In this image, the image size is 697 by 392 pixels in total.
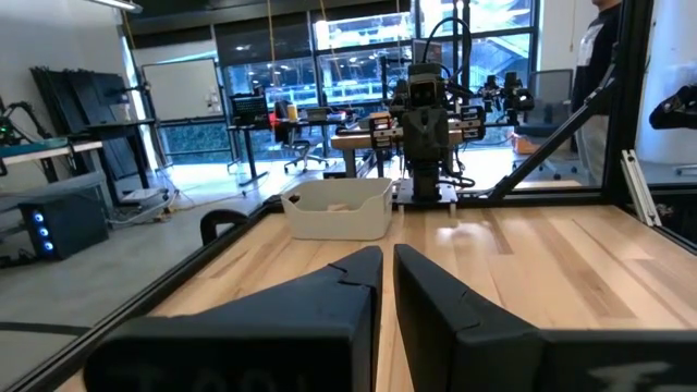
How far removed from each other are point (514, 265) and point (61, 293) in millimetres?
2773

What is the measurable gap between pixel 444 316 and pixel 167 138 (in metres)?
5.330

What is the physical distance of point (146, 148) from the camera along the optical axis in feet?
14.405

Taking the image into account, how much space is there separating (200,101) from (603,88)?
4.677 meters

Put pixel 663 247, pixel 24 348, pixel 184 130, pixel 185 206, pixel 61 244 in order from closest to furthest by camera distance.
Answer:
pixel 663 247 < pixel 24 348 < pixel 61 244 < pixel 185 206 < pixel 184 130

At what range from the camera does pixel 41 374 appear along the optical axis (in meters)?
0.351

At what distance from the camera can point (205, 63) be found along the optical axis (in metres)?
4.374

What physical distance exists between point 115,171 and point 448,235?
431.2 cm

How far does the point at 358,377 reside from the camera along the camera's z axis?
0.047m

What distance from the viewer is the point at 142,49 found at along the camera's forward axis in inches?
178.06

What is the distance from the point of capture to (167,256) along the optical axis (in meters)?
2.640

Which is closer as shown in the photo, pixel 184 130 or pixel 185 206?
pixel 185 206

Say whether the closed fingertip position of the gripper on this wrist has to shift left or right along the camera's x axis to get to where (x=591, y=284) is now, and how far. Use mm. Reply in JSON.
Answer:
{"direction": "right", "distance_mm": 292}

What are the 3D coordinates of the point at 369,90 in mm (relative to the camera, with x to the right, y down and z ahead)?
(213, -1314, 4264)

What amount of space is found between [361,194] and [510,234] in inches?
11.74

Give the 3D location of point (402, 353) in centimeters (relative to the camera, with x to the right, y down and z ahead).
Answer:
(5.1, 15.6, 35.7)

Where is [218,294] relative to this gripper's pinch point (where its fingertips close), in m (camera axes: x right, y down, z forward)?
(-0.199, 0.115, 0.386)

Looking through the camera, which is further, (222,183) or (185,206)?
(222,183)

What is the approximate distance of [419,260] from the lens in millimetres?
91

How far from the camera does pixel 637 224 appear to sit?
0.590 metres

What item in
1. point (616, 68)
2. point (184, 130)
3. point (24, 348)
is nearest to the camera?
point (616, 68)

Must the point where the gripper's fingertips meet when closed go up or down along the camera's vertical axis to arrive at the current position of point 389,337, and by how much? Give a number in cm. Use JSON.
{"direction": "down", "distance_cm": 13.0}

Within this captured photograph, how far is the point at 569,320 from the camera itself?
0.380 metres

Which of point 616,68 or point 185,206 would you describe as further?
point 185,206

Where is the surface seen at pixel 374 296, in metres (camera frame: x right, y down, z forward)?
(0.005, 0.021, 0.077)

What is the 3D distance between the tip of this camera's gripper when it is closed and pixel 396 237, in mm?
526

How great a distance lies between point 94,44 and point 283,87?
2.261 metres
